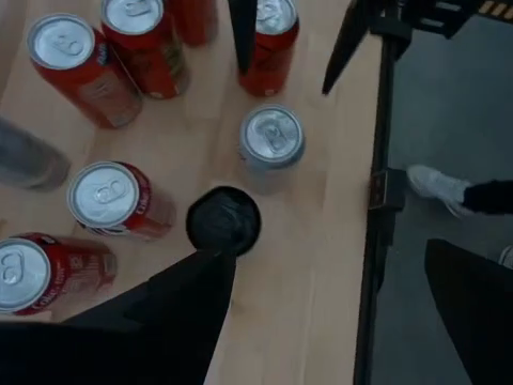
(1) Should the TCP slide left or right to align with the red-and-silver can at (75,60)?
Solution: Left, that's it.
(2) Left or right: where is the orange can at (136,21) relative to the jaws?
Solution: Should be left.
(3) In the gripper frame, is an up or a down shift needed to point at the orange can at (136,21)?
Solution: For pointing at the orange can at (136,21), the required vertical shift in the gripper's own frame is up.
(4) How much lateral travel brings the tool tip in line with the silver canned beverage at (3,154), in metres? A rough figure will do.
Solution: For the silver canned beverage at (3,154): 0.27 metres to the left.
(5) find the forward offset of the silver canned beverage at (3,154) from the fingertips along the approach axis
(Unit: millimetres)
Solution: 190 millimetres forward.
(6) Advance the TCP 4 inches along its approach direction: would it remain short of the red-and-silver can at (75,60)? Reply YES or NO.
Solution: YES
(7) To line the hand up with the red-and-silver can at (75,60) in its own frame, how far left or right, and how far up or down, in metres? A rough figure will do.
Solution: To line the gripper up with the red-and-silver can at (75,60) in its own frame, it should move 0.21 metres to the left and 0.06 metres up.
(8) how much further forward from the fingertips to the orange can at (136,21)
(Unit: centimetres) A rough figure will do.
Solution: Still 24 centimetres.
